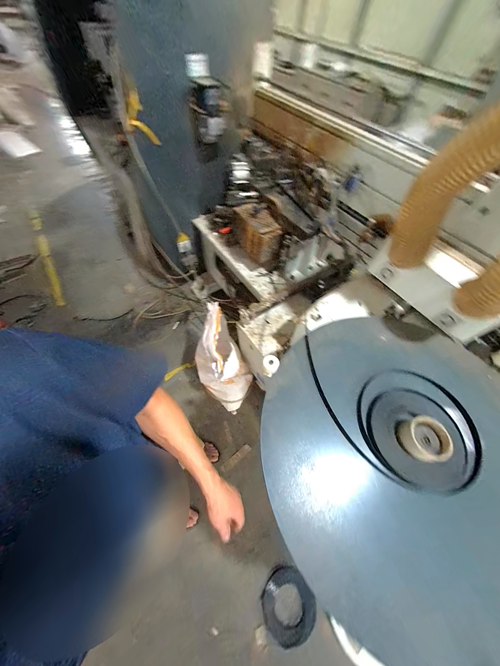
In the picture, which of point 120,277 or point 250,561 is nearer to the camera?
point 250,561

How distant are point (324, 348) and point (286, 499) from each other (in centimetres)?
43.5

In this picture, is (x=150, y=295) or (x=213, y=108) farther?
(x=150, y=295)

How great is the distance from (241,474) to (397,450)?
103.9cm

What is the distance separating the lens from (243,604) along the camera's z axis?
1059mm

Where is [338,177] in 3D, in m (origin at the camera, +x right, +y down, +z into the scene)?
(0.373, -0.651, 0.931)

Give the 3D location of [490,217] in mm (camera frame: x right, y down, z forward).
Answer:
(759, -364, 701)

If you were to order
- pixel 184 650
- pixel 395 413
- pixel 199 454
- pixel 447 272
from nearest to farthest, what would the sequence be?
pixel 199 454, pixel 395 413, pixel 447 272, pixel 184 650

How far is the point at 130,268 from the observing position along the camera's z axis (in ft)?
6.970

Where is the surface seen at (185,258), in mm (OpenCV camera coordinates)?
(-506, -591, 1752)

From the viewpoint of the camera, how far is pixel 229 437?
1.427 meters

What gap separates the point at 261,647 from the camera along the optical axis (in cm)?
99.3

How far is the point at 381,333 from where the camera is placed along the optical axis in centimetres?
68.4

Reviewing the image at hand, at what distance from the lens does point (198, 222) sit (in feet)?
5.073

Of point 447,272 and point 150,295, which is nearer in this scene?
point 447,272

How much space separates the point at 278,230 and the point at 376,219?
41.5 centimetres

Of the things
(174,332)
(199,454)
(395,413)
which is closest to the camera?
(199,454)

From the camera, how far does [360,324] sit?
69.6 cm

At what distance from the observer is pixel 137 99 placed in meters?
0.886

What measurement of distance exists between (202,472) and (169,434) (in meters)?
0.110

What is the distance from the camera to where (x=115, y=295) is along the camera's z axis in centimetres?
205.5

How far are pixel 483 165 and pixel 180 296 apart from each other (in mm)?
1938

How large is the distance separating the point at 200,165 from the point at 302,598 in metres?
2.410
